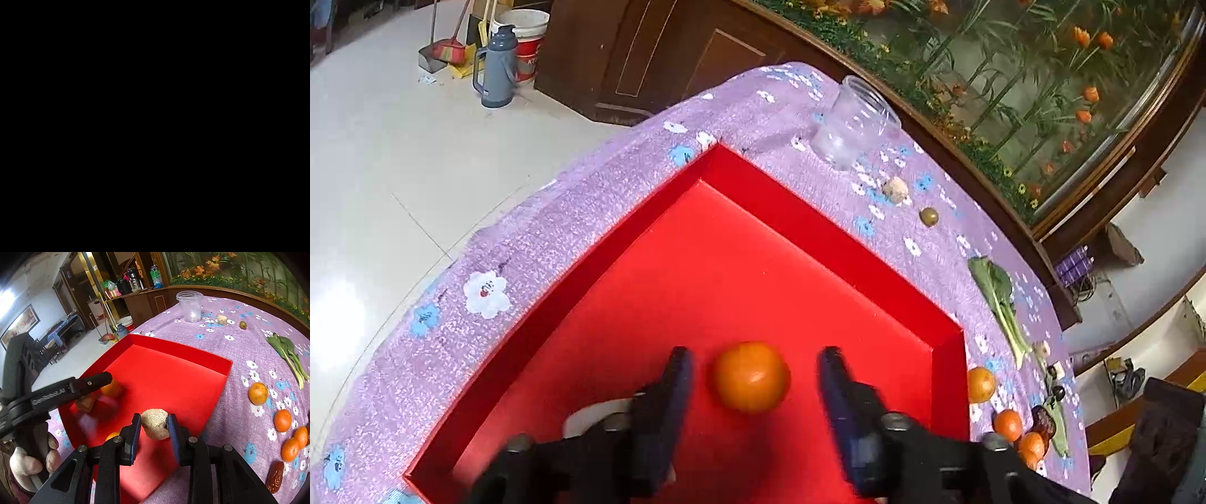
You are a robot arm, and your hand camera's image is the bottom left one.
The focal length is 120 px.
**How far back from the lens is the purple desk located at (242, 344)?
[A] 0.066m
[B] 0.095m
[C] 0.139m
[D] 0.202m**
D

**How far is it from the purple desk located at (242, 344) over to the beige fuzzy chunk located at (155, 426)?
[A] 0.359m
[B] 0.181m
[C] 0.255m
[D] 0.128m**
C

**What depth does the camera see the spot at (213, 404) at?
[A] 0.294m
[B] 0.149m**
B

**Which sits further from the lens, the beige fuzzy chunk located at (155, 426) or the spot at (110, 404)?
[A] the beige fuzzy chunk located at (155, 426)
[B] the spot at (110, 404)**
B

**What's the camera depth reading for the spot at (226, 439)?
[A] 0.116m
[B] 0.171m
[C] 0.078m
[D] 0.254m**
A

**Checking: how far is the spot at (89, 336) from my camera right now?
[A] 2.638m
[B] 3.878m
[C] 1.794m
[D] 1.220m**
A

**How far back from the lens is the spot at (162, 337)?
[A] 0.278m
[B] 0.394m**
A

**How far from the camera would you say the spot at (131, 319) is?
[A] 2.267m
[B] 3.250m
[C] 1.581m**
C

